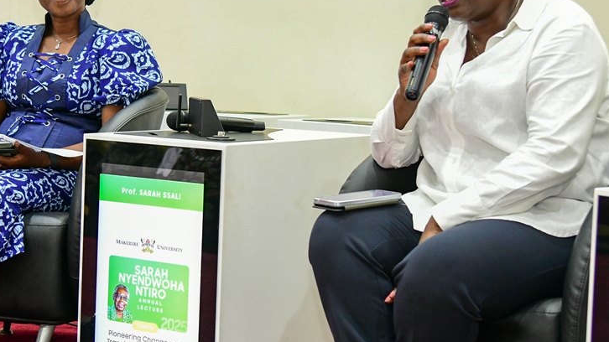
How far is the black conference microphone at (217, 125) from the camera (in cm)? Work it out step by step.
Edges: (170, 111), (263, 130)
Actual size parallel to the image plane ≈ 22.5 cm
Size in pixels = √((263 − 170)² + (130 − 111)²) = 95 px
Focal length ≈ 1160 px
Depth = focal length × actual size ÷ size in pixels = 1160 × 22.5 ÷ 95 = 274.7 cm
